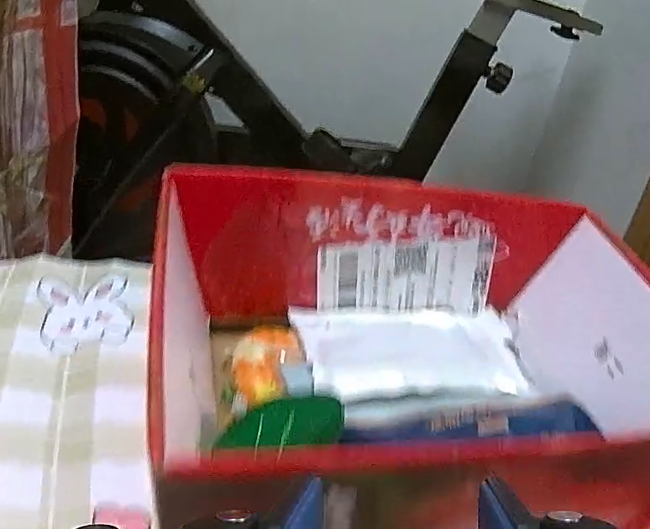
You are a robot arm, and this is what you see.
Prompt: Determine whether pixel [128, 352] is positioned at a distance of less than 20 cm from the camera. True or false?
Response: False.

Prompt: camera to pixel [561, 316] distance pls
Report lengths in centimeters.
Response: 43 cm.

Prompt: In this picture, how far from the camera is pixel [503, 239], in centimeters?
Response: 44 cm.

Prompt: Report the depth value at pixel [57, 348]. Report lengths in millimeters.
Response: 413 mm.

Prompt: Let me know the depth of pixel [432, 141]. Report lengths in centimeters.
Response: 106 cm.

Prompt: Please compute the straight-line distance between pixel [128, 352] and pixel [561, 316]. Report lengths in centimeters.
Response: 31 cm.

